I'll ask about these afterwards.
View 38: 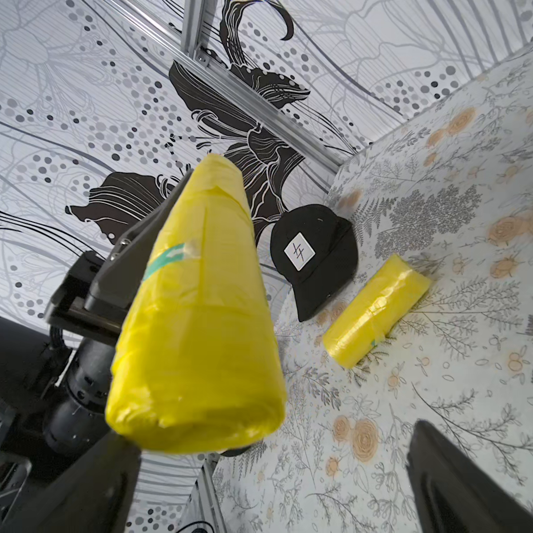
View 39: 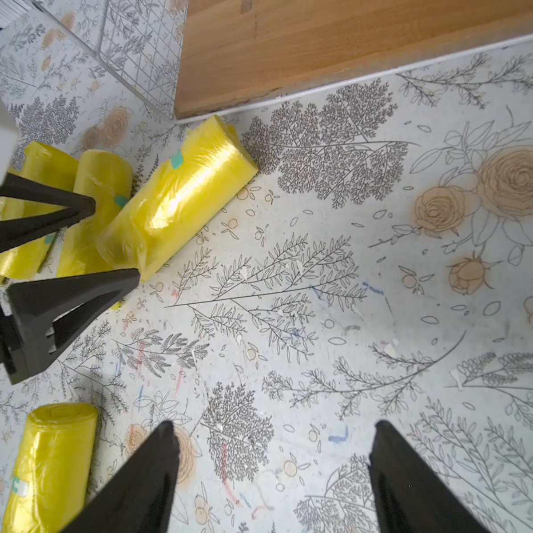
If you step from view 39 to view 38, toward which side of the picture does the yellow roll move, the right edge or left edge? Right edge
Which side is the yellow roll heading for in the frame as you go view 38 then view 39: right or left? Left
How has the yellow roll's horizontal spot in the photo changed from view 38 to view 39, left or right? Left
